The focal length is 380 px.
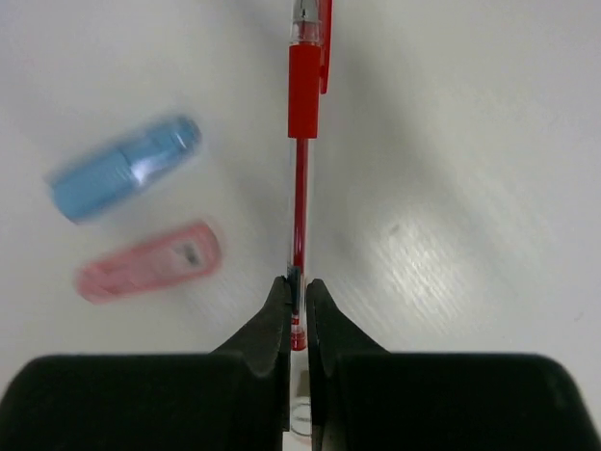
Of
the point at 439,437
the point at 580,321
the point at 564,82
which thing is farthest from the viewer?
the point at 580,321

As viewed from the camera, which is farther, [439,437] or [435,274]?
[435,274]

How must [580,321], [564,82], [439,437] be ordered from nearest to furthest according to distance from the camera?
[439,437], [564,82], [580,321]

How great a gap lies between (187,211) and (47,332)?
4.82 inches

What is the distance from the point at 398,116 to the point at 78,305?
0.210 meters

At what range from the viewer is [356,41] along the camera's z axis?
0.179 m

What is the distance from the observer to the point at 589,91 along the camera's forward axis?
172mm

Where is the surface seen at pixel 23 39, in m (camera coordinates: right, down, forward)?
(-0.141, -0.095, 0.196)

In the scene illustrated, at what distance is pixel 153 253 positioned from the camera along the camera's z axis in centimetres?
20.0

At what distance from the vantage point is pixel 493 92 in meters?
0.176

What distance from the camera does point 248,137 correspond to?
19.3 centimetres

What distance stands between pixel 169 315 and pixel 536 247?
7.97 inches

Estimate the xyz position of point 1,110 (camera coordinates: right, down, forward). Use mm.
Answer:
(-160, -62, 205)

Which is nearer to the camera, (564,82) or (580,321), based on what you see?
(564,82)

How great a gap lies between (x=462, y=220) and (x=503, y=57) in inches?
3.06

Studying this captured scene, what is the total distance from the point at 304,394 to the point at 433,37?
187 mm

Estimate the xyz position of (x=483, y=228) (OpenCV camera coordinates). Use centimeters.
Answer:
(9.3, 0.2, 19.0)

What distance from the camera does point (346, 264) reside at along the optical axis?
201 mm

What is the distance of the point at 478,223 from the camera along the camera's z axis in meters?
0.189

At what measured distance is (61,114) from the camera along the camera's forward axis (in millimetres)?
202

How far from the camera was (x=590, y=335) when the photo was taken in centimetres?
19.5

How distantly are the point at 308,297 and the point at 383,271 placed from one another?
0.282 feet
